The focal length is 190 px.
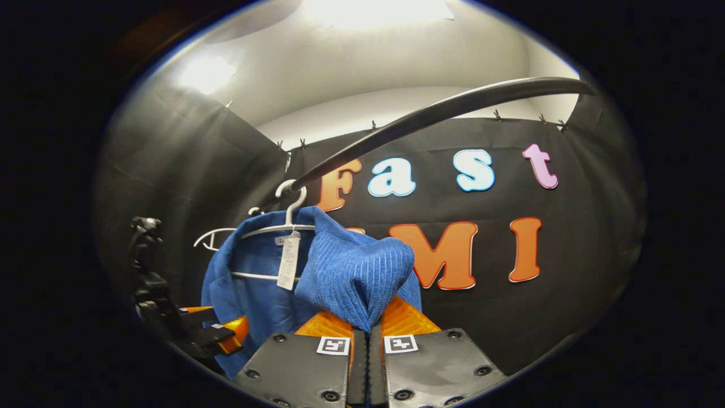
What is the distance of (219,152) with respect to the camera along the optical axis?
840mm

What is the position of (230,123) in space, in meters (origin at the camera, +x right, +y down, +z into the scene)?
(-0.972, -0.697, 0.900)

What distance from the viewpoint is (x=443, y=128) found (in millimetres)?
1039

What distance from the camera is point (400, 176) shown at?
98.3 cm

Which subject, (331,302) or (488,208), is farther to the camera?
(488,208)

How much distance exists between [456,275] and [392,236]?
36.4 cm

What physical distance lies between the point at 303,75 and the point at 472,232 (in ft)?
7.439

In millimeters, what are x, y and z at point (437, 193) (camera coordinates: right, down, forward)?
(364, -84, 854)

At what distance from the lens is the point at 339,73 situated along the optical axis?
1476 mm

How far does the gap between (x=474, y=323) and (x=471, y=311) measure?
72mm

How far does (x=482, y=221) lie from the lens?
70.1 centimetres

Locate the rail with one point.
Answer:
[430,113]

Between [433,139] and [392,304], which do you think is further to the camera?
[433,139]

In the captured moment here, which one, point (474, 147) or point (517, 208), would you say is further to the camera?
point (474, 147)

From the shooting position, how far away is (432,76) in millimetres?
1464

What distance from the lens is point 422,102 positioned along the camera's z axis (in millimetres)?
1498

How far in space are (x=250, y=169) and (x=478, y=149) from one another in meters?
1.512

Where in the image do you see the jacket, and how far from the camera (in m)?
(354, 272), 0.106 m

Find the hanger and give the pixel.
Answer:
(280, 228)

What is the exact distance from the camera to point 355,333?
0.075m
